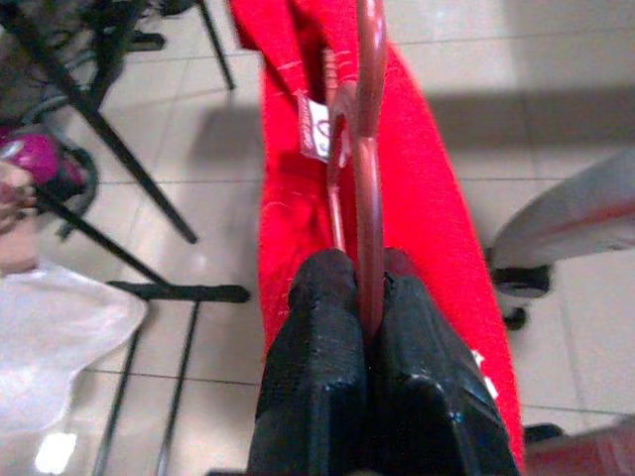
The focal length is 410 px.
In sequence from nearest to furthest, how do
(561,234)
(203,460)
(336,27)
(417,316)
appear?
(417,316) < (336,27) < (561,234) < (203,460)

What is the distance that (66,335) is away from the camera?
0.645 m

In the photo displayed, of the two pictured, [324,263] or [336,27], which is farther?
[336,27]

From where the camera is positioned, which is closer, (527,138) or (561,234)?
(561,234)

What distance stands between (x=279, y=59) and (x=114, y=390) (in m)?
0.944

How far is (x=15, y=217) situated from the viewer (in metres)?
0.431

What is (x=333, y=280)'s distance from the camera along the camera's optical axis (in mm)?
71

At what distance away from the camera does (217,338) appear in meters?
0.913

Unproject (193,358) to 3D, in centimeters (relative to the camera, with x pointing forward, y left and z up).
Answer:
(90.2, 28.4, -26.2)

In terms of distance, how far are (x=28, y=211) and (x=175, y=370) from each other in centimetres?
56.1

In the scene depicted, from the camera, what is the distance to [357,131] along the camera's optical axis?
6.5 centimetres

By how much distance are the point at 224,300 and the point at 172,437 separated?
0.998 feet

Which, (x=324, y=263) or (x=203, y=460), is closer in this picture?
(x=324, y=263)

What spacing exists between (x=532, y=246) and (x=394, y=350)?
52.6 centimetres

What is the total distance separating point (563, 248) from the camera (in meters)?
0.484

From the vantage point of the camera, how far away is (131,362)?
922 mm

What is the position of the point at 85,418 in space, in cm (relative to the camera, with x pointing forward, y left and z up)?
(88.4, 52.0, -39.1)

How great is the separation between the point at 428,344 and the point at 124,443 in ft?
3.225

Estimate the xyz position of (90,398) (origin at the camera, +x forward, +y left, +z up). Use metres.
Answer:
(0.901, 0.519, -0.352)

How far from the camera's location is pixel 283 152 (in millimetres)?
169

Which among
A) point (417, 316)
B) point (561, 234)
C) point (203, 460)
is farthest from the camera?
point (203, 460)

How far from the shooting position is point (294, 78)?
178 millimetres

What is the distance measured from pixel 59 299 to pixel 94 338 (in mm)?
135
